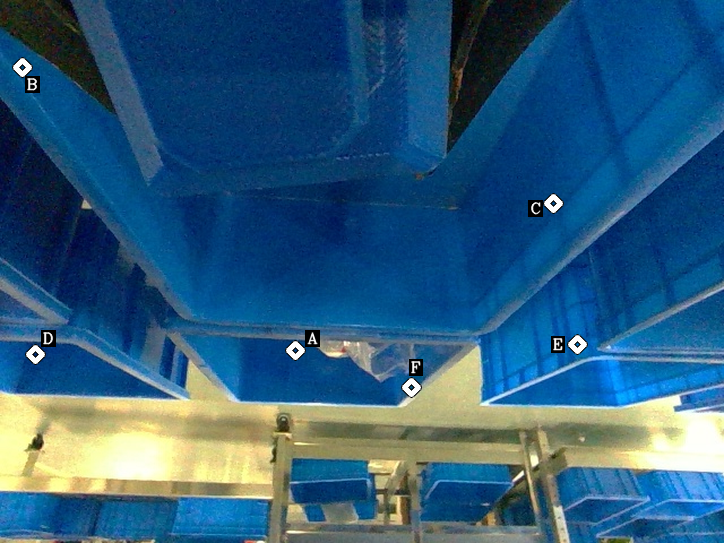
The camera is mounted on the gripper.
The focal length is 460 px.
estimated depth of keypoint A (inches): 36.9
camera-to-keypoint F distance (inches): 31.6
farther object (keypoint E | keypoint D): keypoint D
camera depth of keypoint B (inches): 7.5
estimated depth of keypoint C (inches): 12.8
